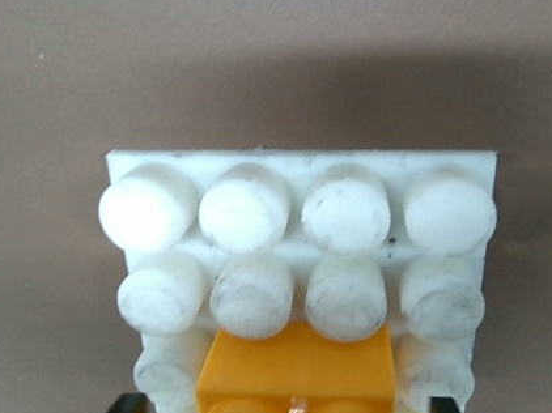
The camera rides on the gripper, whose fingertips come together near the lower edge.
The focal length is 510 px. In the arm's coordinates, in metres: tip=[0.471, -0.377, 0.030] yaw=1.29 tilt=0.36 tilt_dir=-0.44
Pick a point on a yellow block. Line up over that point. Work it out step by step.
Yellow block: pixel (296, 386)
Spot straight below the gripper: (290, 410)
Offset right in the picture ~ 0.003 m
Offset up in the picture ~ 0.014 m
Picture right, in the arm's axes = (cos(yaw), sin(yaw)) = (cos(1.29), sin(1.29)) = (0.277, 0.961)
Picture up, in the arm's axes = (-sin(yaw), cos(yaw)) = (-0.961, 0.277)
Move = offset right * picture right + offset up * picture up = 0.003 * (0.277, 0.961) + 0.014 * (-0.961, 0.277) = (-0.013, 0.007) m
New position = tip + move = (0.471, -0.377) + (-0.013, 0.007) = (0.458, -0.370) m
Distance to move = sqrt((-0.013)**2 + 0.007**2) = 0.015 m
Lined up before the move (within 0.02 m)? 0.015 < 0.02, so yes
